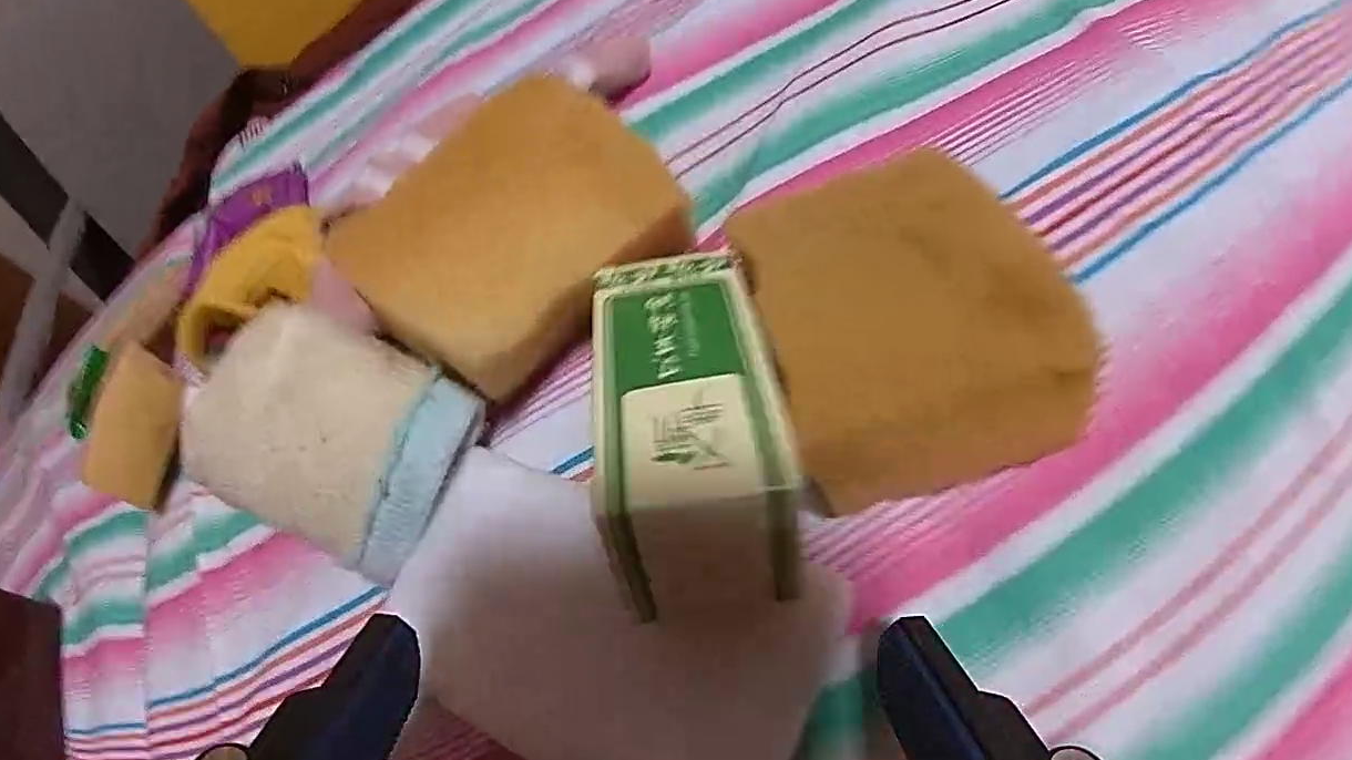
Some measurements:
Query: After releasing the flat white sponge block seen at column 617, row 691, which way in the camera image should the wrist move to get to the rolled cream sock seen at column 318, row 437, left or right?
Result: Left.
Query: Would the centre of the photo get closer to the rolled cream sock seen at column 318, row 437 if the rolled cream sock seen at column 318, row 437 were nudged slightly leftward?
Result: No.
